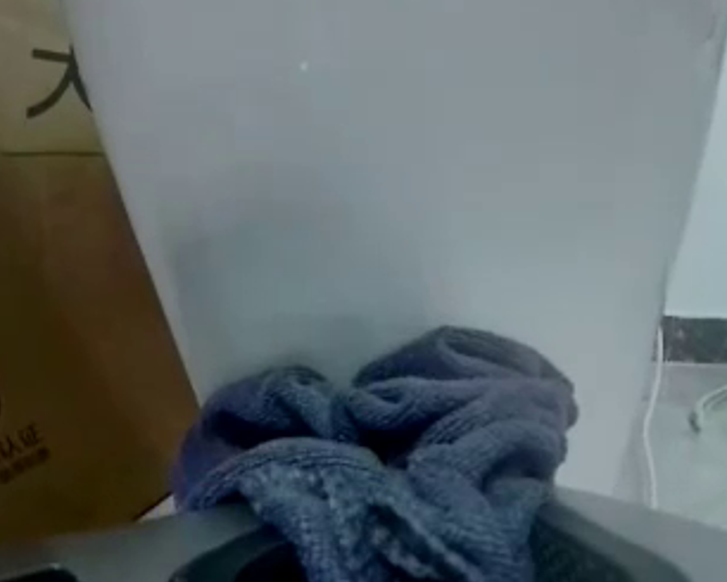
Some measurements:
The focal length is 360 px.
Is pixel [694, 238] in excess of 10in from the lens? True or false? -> true
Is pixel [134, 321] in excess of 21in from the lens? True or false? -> false
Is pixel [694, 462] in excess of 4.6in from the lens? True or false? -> true
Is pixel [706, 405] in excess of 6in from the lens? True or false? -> true
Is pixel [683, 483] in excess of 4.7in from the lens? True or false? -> true
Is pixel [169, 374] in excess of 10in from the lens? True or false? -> true
